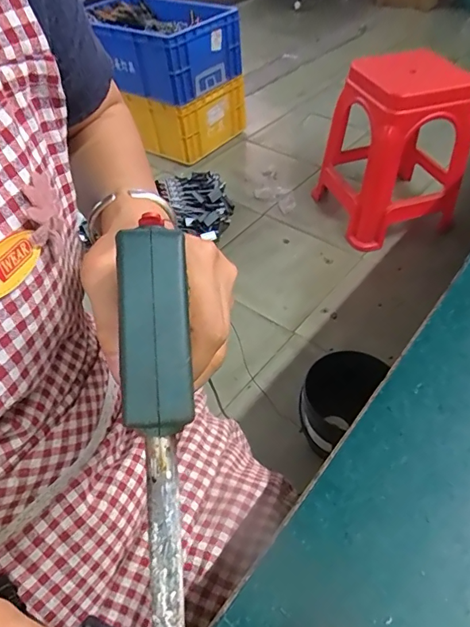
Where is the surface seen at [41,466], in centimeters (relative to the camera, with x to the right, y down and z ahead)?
(-11.6, 9.2, 26.6)

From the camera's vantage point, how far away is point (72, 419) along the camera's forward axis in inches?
11.38

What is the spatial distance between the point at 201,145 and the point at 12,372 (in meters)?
1.778

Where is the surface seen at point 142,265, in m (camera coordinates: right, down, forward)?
(-0.036, -0.019, 0.176)

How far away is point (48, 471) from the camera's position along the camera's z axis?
0.270 m

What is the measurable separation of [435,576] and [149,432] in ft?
0.530

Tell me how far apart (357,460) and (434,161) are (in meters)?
1.492

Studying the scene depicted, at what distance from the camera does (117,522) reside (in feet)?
0.906

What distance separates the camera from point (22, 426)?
252mm

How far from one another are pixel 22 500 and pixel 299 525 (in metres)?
0.163

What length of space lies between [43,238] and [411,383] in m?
0.233

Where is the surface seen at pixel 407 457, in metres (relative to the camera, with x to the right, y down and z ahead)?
(0.100, 0.084, 0.250)

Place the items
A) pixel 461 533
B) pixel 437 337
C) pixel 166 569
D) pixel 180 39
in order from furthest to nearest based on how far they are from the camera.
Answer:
pixel 180 39 > pixel 437 337 > pixel 461 533 > pixel 166 569

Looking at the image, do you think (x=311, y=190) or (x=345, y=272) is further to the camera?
(x=311, y=190)

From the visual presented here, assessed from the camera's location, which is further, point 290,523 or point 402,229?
point 402,229

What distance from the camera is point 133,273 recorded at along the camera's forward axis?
175 millimetres

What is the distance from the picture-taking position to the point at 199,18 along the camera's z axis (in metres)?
1.769

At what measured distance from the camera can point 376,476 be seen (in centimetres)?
24.4

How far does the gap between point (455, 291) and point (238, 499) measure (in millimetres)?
231

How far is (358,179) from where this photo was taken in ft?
4.802

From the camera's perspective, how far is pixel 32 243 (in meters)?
0.205

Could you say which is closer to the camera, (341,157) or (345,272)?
(345,272)

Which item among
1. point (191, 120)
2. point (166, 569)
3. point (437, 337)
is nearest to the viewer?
point (166, 569)
